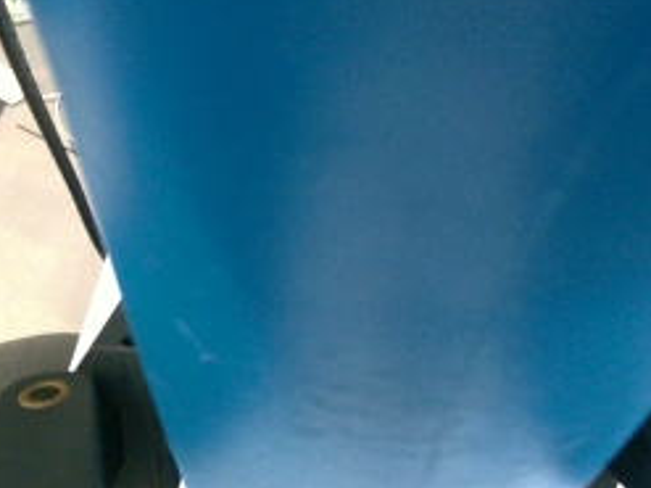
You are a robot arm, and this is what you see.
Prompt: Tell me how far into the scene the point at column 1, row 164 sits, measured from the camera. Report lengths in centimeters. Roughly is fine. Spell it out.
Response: One hundred thirty-four centimetres

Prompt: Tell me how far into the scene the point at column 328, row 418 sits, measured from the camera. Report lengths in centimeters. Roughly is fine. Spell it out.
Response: Six centimetres

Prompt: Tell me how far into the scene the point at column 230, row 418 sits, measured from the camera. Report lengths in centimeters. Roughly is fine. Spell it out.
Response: Six centimetres

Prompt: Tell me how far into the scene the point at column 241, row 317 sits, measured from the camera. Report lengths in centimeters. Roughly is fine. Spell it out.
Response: Five centimetres

